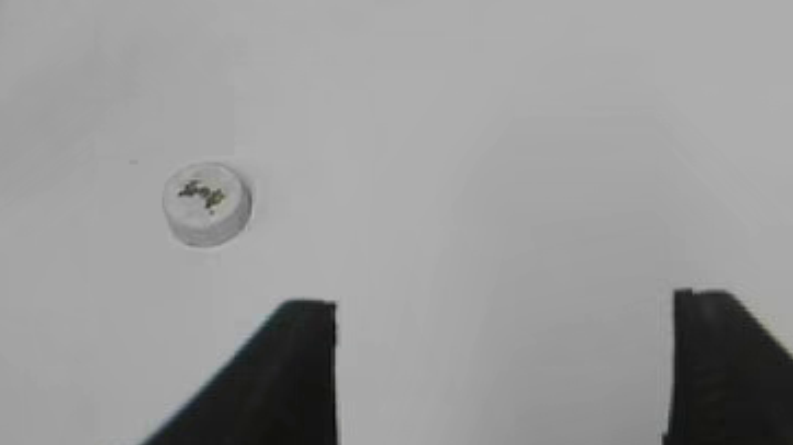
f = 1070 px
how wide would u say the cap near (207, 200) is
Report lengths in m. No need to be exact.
approx. 0.03 m
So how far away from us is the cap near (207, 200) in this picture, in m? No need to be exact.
approx. 0.38 m
